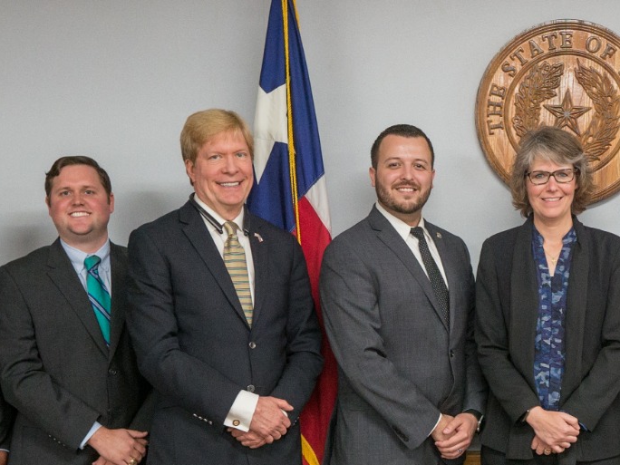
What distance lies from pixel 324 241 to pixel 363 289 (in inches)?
29.2

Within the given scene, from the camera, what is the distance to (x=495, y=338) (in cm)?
268

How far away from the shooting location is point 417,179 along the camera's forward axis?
9.16 ft

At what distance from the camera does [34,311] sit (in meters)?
2.92

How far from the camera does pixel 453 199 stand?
3.59 metres

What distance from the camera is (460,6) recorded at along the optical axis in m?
3.57

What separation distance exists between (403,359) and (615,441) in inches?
27.0

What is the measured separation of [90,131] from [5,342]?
124cm

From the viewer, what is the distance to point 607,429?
2602 millimetres

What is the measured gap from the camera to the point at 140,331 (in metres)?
2.74

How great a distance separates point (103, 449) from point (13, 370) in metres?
0.36

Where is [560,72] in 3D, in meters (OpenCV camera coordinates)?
(0.97, -0.62, 3.42)

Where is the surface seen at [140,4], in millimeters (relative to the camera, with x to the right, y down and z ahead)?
(-661, -924, 3893)

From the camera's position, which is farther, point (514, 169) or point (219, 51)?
point (219, 51)

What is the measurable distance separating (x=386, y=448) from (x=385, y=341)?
1.04ft

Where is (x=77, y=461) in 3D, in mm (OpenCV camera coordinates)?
(-679, 692, 2932)

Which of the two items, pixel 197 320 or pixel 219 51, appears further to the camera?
pixel 219 51

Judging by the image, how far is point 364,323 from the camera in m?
2.71

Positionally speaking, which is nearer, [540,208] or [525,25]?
[540,208]

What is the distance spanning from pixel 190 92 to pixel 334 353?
1540 millimetres

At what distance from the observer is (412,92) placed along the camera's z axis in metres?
3.60
